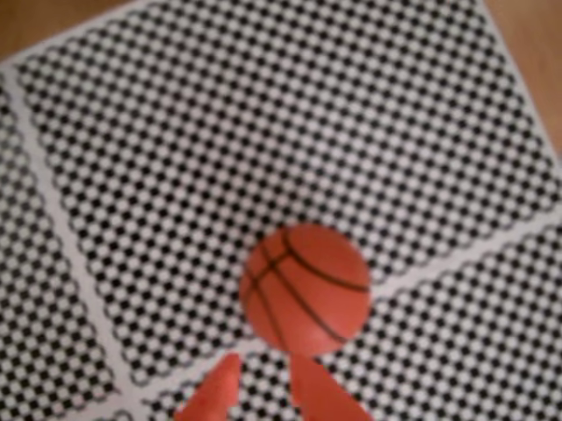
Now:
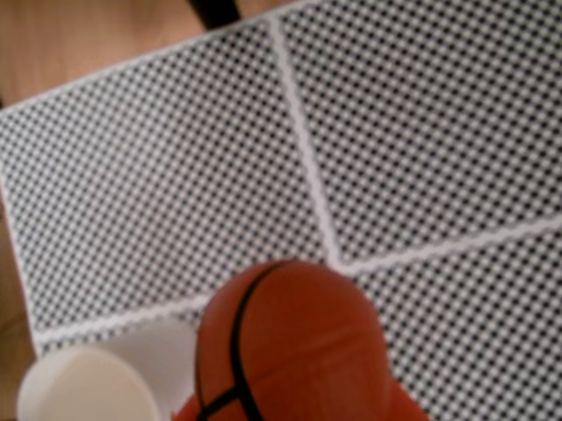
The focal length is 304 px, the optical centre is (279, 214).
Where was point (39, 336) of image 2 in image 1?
out of view
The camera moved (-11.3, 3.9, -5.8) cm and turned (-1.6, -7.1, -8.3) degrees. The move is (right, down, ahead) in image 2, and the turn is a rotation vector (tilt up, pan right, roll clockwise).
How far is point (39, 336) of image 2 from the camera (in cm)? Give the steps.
In image 1: out of view, so can't triangulate
Depth ≈ 25.6 cm
